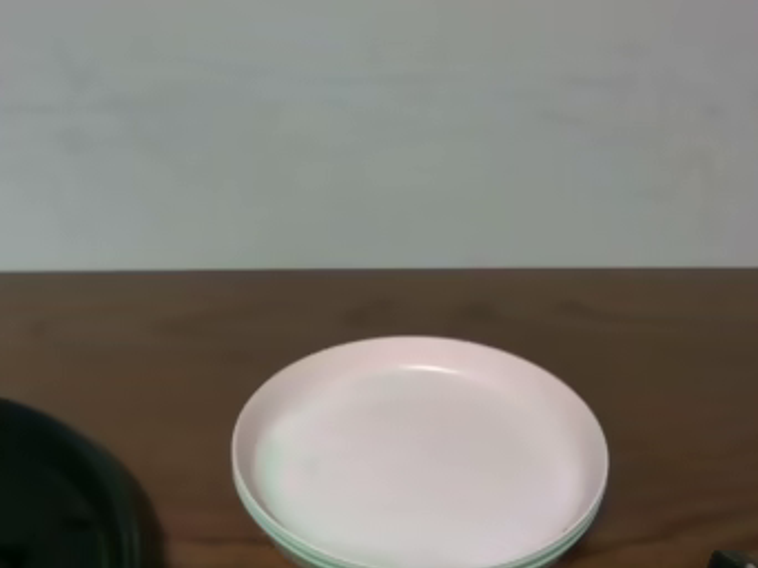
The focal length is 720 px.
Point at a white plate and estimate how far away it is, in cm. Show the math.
Location: (424, 451)
Opposite edges: (233, 458), (606, 458)
Span in pixels = 606 - 233 = 373 px
Actual span ≈ 18.4 cm
Distance = focal length · actual span / span in pixels = 720 · 18.4 / 373 = 35.5 cm
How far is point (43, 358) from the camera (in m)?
0.50
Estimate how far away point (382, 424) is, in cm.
40.7
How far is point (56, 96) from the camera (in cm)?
55.3
